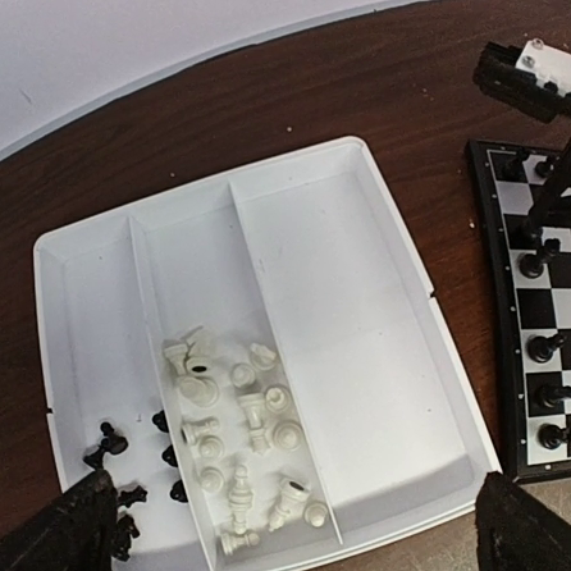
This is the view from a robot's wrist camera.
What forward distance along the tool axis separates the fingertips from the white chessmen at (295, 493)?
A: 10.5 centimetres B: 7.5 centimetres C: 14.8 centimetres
A
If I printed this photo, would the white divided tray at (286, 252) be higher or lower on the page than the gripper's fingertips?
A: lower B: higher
B
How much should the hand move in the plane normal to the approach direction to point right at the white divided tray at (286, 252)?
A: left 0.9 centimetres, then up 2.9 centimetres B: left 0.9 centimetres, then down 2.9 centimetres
B
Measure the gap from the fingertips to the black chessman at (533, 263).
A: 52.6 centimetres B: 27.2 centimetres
B
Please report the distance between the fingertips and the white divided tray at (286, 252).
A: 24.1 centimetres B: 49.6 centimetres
A
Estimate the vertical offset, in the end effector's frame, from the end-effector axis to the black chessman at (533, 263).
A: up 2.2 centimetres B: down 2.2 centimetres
B
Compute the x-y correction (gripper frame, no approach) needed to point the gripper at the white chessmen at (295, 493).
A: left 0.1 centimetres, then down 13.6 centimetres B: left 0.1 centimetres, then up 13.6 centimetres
A
